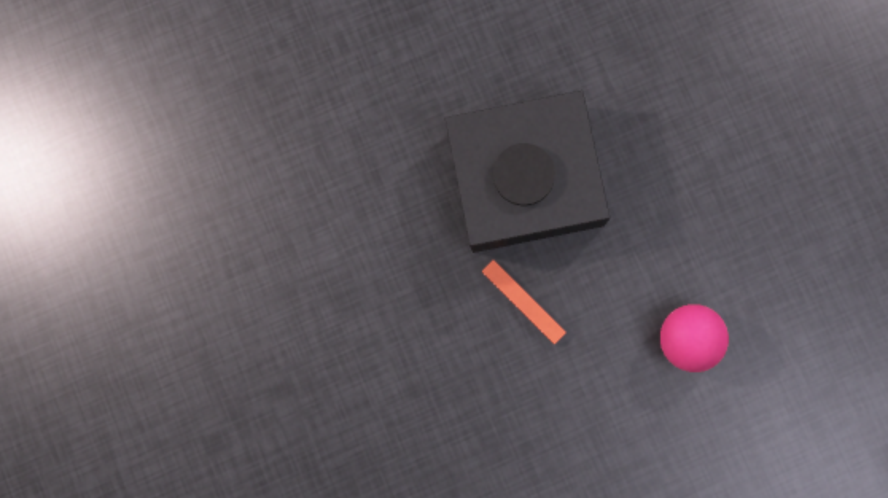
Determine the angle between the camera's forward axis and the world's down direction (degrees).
7°
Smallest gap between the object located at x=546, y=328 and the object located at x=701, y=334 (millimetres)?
56 mm
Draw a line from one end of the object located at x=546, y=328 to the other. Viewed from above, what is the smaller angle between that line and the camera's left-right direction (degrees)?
45°
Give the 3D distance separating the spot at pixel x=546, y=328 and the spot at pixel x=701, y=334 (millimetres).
94 mm
